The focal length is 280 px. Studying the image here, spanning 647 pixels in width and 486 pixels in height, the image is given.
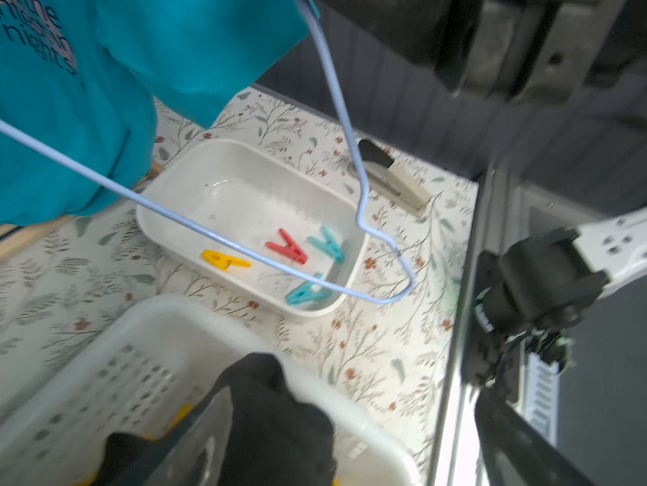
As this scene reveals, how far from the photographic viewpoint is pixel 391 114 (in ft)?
1.865

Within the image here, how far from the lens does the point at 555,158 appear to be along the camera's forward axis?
477 mm

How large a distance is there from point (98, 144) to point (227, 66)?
20.7 centimetres

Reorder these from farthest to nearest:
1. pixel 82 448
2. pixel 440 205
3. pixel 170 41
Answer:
pixel 440 205
pixel 82 448
pixel 170 41

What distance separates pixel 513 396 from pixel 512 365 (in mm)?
34

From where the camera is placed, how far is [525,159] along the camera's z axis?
50.4 centimetres

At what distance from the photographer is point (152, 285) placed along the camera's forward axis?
0.364 m

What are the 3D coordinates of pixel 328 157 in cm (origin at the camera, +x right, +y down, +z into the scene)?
(1.2, -14.5, 51.4)

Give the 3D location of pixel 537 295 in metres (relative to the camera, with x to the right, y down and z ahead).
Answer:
(0.216, 0.050, 0.263)

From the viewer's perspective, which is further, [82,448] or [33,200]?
[33,200]

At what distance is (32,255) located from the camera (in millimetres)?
371

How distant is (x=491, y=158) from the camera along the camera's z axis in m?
0.533

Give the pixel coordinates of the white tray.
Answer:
(153, 217)

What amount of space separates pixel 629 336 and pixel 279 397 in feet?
1.711

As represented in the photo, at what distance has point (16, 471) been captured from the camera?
201 millimetres

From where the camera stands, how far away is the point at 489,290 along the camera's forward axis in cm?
36.2

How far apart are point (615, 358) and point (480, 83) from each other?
505 millimetres

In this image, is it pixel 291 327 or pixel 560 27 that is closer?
pixel 560 27
